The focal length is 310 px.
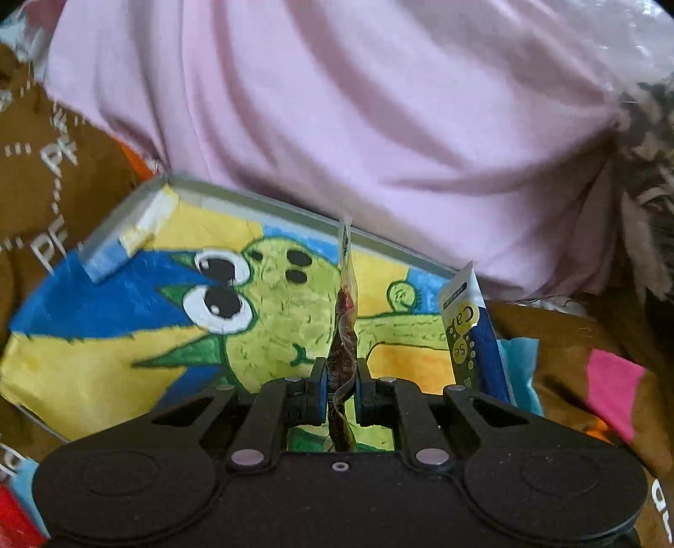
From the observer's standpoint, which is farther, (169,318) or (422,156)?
(422,156)

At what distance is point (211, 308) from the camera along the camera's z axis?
0.22 meters

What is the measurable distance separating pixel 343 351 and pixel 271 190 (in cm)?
20.3

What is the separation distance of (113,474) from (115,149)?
26.7 centimetres

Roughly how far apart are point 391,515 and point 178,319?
0.659 ft

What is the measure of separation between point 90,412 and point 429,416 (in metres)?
0.18

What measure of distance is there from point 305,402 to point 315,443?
93 mm

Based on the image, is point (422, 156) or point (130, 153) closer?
point (130, 153)

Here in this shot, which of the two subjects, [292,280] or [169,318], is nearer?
[169,318]

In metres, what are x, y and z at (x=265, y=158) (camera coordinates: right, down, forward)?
(-0.069, -0.120, 0.266)

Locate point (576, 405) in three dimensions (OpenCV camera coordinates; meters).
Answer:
(0.222, 0.108, 0.221)

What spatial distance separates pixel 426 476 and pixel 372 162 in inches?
11.11

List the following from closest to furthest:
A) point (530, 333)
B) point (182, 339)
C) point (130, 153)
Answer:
point (182, 339) < point (130, 153) < point (530, 333)

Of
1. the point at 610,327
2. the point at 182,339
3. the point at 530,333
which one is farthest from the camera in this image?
the point at 610,327

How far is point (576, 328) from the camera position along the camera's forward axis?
0.28m

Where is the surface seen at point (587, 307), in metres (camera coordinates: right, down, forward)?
(0.350, 0.024, 0.347)

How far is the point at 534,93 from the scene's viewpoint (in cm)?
28.3

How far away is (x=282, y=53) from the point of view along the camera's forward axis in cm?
23.6

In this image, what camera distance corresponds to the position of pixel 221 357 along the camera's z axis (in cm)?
19.6

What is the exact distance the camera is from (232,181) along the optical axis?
0.28m

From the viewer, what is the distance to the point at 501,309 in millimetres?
331

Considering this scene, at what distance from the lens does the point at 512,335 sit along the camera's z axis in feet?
0.98

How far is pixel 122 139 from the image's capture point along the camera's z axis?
237 mm
